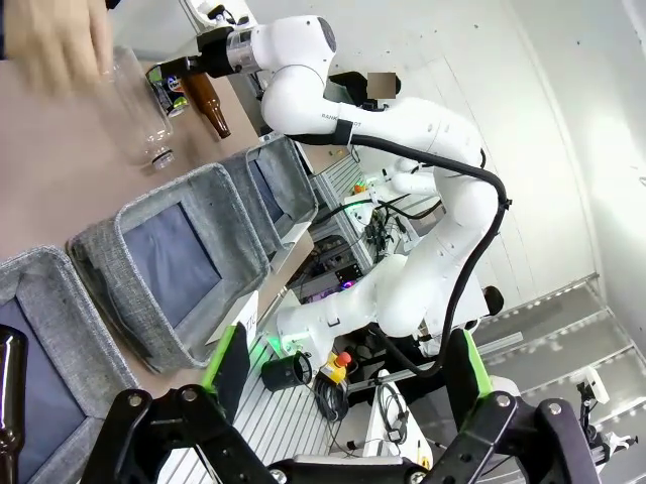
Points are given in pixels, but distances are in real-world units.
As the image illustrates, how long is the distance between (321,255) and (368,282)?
132.0cm

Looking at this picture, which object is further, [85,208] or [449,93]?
[449,93]

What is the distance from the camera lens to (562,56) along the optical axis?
2106 mm

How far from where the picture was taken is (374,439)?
1.028 m

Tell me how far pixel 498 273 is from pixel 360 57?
2461 millimetres

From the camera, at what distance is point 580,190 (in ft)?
9.148

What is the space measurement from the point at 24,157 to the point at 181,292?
319 millimetres

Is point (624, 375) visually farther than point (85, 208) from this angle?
Yes

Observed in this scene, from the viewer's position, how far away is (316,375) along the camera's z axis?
1.057 m

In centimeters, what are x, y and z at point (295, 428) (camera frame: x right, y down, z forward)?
(-7.3, 47.6, 88.5)

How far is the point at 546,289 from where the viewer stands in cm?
327.2

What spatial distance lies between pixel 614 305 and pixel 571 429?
376.0cm

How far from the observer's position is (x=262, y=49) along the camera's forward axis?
1.828 feet

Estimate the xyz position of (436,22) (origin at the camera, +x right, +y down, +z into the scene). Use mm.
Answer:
(1006, -1993, 2717)

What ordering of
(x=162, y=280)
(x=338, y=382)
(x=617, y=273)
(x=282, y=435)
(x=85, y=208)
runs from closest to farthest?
(x=85, y=208) < (x=162, y=280) < (x=282, y=435) < (x=338, y=382) < (x=617, y=273)

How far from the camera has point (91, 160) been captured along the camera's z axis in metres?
0.468

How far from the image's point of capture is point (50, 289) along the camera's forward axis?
316 millimetres

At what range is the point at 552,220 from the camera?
3.020 metres

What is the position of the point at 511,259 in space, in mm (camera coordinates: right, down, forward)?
(1851, 120, 3284)

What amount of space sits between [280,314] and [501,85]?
9.575 ft

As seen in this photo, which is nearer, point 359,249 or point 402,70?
point 359,249

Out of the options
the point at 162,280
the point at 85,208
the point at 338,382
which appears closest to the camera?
the point at 85,208

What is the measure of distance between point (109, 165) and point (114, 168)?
0.034 feet
